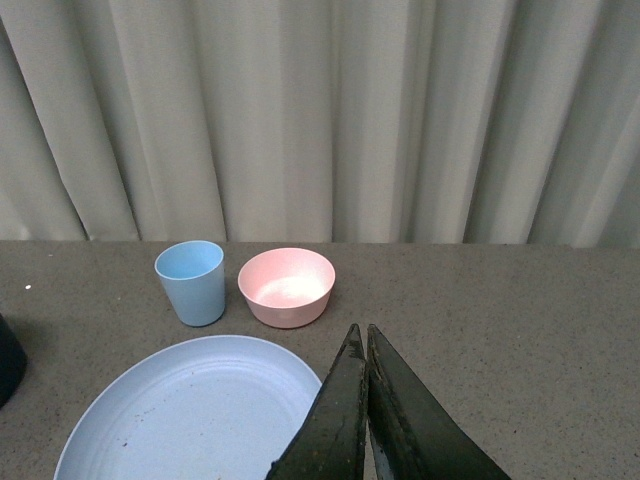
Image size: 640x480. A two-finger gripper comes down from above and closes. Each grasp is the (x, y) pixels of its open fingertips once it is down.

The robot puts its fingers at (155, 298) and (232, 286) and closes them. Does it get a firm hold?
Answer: Yes

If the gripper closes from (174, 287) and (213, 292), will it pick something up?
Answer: No

